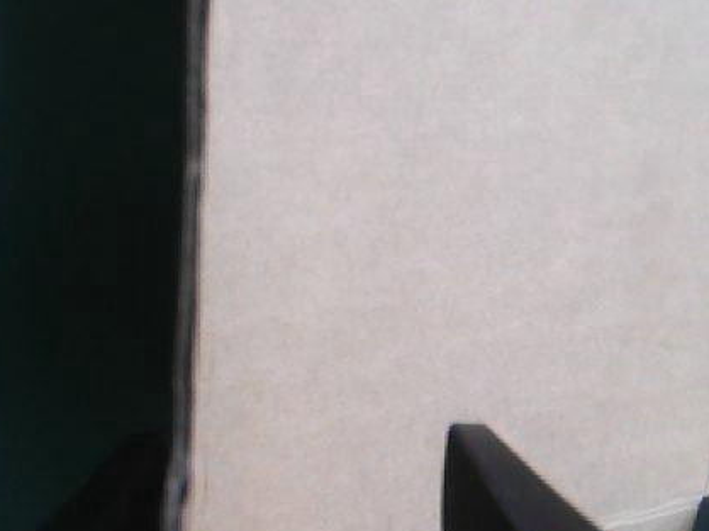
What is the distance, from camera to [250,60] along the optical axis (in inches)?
6.71

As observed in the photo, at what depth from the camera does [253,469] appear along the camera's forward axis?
198 mm

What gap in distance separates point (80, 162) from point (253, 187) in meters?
0.04

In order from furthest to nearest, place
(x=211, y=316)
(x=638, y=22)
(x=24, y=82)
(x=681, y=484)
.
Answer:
(x=681, y=484)
(x=638, y=22)
(x=211, y=316)
(x=24, y=82)

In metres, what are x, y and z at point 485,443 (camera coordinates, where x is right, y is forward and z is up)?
(0.017, 0.111, -0.023)

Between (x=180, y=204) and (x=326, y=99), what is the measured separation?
0.04 m

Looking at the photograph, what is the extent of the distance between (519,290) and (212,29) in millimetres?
108

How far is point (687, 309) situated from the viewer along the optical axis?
0.26m

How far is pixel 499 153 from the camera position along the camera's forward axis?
210mm

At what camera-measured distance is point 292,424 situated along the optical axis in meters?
0.20

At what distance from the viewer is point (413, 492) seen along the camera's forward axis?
0.742 feet

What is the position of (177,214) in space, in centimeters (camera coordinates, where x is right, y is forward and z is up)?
(-3.6, 17.0, 1.0)

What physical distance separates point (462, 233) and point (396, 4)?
58mm

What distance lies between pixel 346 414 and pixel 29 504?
0.08 m

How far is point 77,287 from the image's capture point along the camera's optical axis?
0.537ft

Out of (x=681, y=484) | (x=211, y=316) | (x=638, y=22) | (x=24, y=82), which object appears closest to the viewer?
(x=24, y=82)

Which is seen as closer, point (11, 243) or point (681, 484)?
point (11, 243)

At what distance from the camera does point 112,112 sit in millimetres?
158

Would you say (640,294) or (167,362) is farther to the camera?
(640,294)

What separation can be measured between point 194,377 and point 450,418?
76mm

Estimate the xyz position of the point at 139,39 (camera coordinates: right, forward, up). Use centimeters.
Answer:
(-4.1, 15.7, 4.3)

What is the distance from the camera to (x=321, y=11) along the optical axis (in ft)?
0.58

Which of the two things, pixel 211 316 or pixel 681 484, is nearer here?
pixel 211 316
